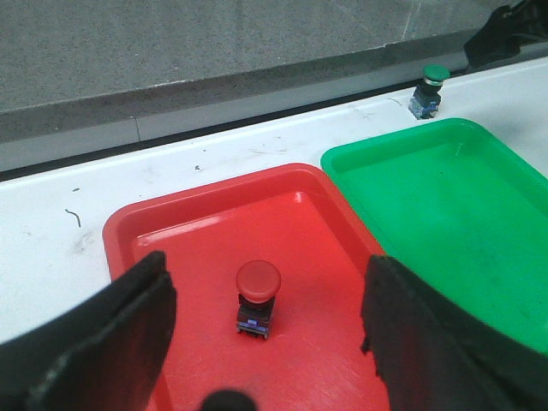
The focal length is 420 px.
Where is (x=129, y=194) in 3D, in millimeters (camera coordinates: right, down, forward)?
(-175, 10, 508)

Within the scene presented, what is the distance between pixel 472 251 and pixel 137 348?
467 mm

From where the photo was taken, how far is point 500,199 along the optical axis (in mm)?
540

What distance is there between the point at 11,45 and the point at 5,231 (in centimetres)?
25.2

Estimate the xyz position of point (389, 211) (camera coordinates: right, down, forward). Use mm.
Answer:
(140, 30, 514)

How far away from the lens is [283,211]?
1.646ft

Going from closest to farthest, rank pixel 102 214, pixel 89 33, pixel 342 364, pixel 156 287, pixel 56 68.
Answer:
pixel 156 287
pixel 342 364
pixel 102 214
pixel 56 68
pixel 89 33

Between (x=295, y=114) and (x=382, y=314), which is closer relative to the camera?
(x=382, y=314)

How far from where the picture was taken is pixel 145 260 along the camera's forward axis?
100mm

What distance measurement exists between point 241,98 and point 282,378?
35.7cm

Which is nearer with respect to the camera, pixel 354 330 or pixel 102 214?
pixel 354 330

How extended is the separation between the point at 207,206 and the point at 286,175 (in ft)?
0.335

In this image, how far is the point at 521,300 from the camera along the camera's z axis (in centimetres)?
43.8

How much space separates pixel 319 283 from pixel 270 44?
34.7 cm

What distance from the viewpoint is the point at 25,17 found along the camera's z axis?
60.4 cm

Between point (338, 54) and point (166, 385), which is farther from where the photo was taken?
point (338, 54)

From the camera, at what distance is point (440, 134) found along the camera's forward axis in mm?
608

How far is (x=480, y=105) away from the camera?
0.687 metres

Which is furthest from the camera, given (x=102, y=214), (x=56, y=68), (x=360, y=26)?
(x=360, y=26)

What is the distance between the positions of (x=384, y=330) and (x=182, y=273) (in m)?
0.357

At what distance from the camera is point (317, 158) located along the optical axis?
0.574 m

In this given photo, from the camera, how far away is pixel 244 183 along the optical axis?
49.1 cm

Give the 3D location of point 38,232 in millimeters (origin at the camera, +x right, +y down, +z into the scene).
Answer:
(-257, 50, 461)
